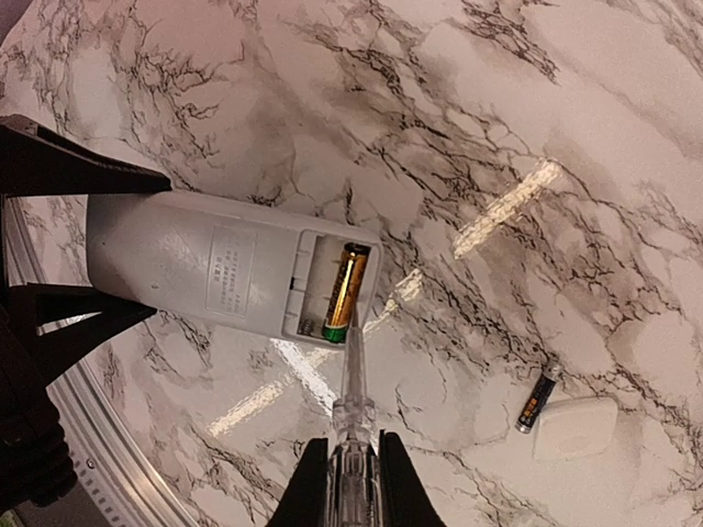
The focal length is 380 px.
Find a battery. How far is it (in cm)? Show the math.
Pixel: (355, 255)
Endpoints: (332, 341), (358, 243)
Size in the image = sqrt((358 - 332)^2 + (341 - 243)^2) = 101 px
Real size: about 4.3 cm
Depth = focal length * real size / size in the image = 380 * 4.3 / 101 = 16.2 cm
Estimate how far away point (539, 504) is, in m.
0.176
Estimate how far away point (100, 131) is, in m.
0.251
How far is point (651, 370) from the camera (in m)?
0.161
